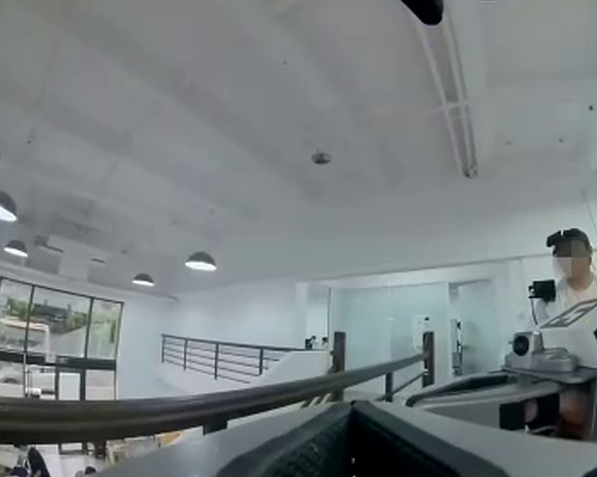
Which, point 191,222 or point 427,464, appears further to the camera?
point 191,222

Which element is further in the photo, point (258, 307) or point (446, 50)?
point (258, 307)

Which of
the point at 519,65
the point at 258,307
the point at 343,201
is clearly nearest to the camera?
the point at 519,65

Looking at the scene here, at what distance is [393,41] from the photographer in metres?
1.863

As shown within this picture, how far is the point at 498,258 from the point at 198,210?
4.767 metres

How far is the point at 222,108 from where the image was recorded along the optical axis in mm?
2836

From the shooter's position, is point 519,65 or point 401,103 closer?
point 519,65

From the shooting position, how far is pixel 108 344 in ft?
16.652

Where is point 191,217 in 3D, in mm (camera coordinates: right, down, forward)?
(-2031, -424, 4894)

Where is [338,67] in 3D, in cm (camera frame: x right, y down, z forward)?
(32.6, -163.1, 223.0)

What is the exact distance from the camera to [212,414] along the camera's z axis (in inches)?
22.70

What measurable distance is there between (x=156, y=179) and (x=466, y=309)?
18.161ft

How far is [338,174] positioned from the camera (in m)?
3.711

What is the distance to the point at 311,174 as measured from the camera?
12.441 feet

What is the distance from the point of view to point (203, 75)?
96.87 inches

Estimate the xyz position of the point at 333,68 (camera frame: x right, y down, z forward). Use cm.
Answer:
(28.1, -162.3, 225.4)

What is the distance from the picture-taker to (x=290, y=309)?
4.308 m

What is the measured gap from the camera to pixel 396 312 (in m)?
4.342

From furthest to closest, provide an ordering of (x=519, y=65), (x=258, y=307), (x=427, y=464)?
(x=258, y=307) > (x=519, y=65) > (x=427, y=464)

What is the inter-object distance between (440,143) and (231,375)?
5.182 meters

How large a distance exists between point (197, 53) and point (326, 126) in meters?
1.566

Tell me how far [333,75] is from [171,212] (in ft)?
12.312

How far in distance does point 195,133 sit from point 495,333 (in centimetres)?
531.6
